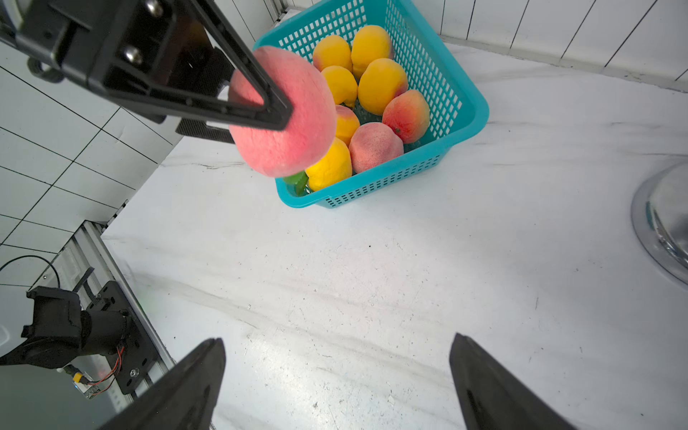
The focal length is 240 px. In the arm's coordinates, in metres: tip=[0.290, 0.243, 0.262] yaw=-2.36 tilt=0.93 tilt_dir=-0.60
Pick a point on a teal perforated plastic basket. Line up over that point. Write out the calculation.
Teal perforated plastic basket: at (459, 111)
Where the gripper would land: (382, 343)
Offset right in the image ~ 0.119 m
Offset up in the image ~ 0.242 m
Image right, in the arm's axes = (cos(yaw), sin(yaw)) = (cos(-2.36), sin(-2.36)) = (-0.710, -0.704)
Image up, in the arm's axes = (-sin(yaw), cos(yaw)) = (0.704, -0.710)
Move = offset right * image right + offset up * image up = 0.119 * (-0.710, -0.704) + 0.242 * (0.704, -0.710) = (0.086, -0.256) m
New position = tip + move = (0.290, 0.243) + (0.086, -0.256) = (0.376, -0.013) m
Length of the move = sqrt(0.086**2 + (-0.256)**2) = 0.270 m
Lined up before the move (within 0.02 m)? 0.270 >= 0.02, so no
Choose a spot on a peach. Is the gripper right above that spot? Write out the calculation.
Peach: at (407, 111)
Where the gripper would land: (382, 343)
Offset right in the image ~ 0.060 m
Offset up in the image ~ 0.270 m
Image right, in the arm's axes = (cos(yaw), sin(yaw)) = (cos(-2.36), sin(-2.36)) = (-0.710, -0.704)
Image up, in the arm's axes = (-sin(yaw), cos(yaw)) = (0.704, -0.710)
Move = offset right * image right + offset up * image up = 0.060 * (-0.710, -0.704) + 0.270 * (0.704, -0.710) = (0.147, -0.234) m
New position = tip + move = (0.290, 0.243) + (0.147, -0.234) = (0.437, 0.009) m
Length of the move = sqrt(0.147**2 + (-0.234)**2) = 0.276 m
Lined up (within 0.02 m)? 0.276 >= 0.02, so no
